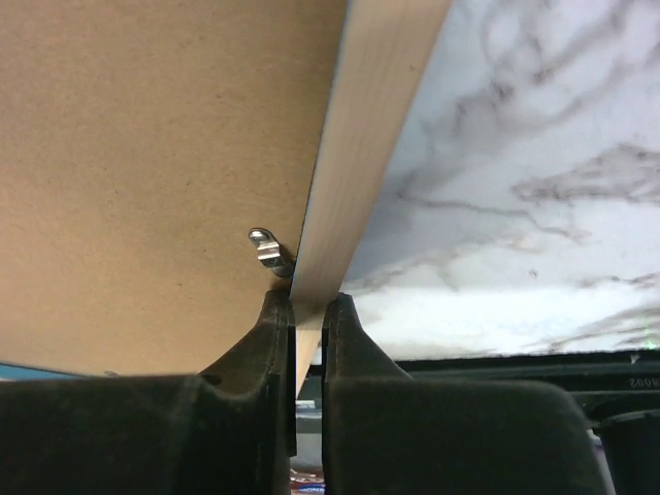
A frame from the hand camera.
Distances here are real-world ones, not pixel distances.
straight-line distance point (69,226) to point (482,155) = 0.133 m
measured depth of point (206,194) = 0.118 m
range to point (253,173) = 0.111 m
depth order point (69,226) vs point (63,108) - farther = point (69,226)
